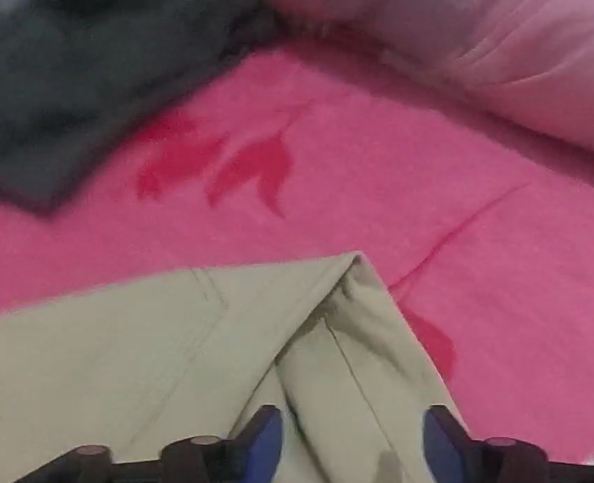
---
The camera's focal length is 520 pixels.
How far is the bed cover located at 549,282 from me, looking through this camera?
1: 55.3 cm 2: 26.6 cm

2

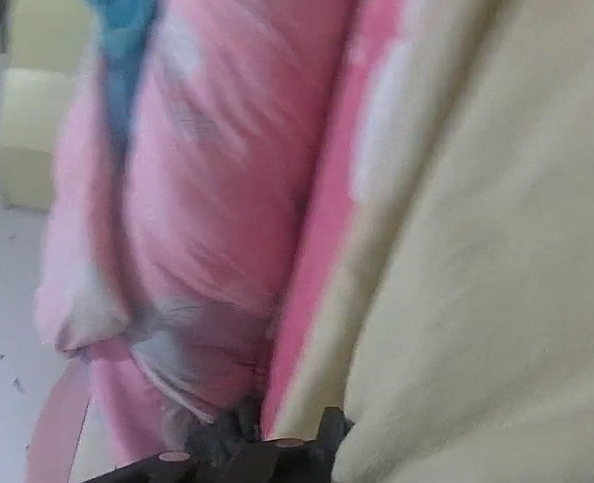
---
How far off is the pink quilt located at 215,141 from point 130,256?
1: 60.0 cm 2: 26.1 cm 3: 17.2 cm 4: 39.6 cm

3

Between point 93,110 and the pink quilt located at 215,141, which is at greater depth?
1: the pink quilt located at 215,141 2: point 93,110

2

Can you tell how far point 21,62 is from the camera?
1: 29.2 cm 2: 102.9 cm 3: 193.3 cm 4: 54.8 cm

3

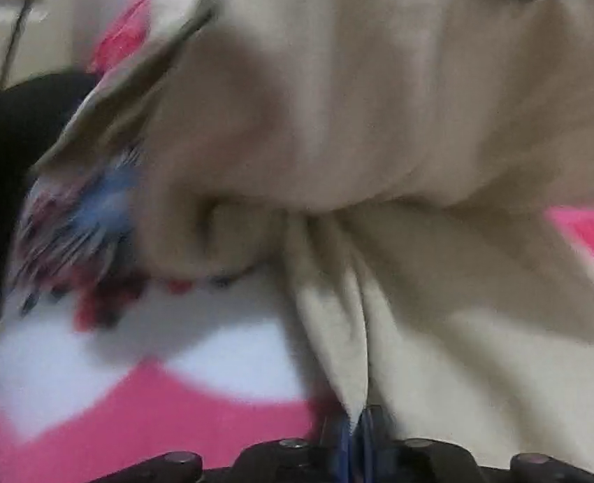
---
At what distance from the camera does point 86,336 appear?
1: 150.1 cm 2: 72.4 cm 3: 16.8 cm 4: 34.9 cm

3

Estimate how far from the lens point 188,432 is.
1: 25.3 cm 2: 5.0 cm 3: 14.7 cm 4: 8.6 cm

3

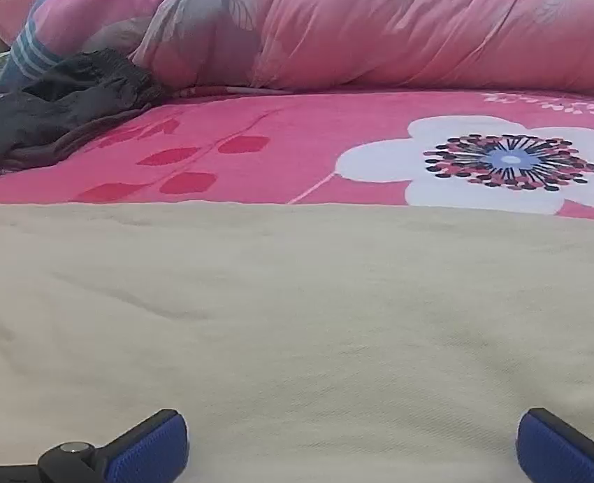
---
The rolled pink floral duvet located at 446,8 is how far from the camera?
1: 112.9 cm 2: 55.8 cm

2

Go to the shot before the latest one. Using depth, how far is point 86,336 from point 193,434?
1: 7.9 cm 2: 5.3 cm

2

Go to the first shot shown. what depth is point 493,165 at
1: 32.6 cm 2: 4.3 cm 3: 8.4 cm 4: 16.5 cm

1

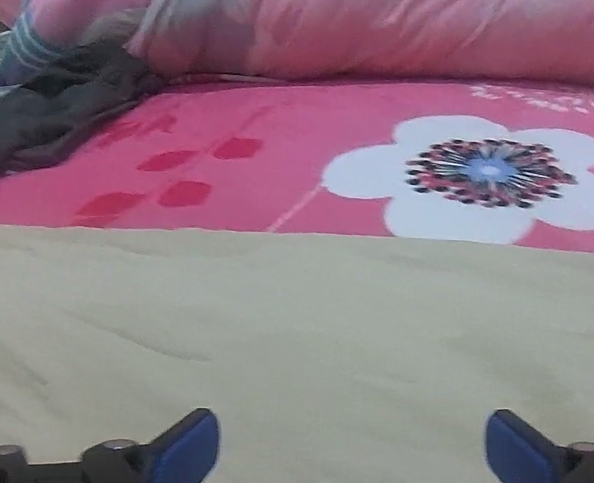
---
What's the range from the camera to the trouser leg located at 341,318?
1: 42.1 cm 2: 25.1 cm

2

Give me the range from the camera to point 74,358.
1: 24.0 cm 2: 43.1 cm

1

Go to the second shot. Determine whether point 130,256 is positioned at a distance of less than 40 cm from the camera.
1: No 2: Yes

1

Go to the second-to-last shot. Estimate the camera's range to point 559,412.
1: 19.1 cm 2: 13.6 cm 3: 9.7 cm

2

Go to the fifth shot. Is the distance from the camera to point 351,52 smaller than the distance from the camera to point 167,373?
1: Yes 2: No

2

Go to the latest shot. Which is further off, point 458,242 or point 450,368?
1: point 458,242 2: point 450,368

1

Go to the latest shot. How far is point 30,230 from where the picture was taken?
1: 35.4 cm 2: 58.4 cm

1

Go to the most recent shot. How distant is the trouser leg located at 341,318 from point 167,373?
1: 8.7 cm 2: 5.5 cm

1

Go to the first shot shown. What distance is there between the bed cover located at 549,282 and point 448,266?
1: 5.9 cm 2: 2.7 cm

1

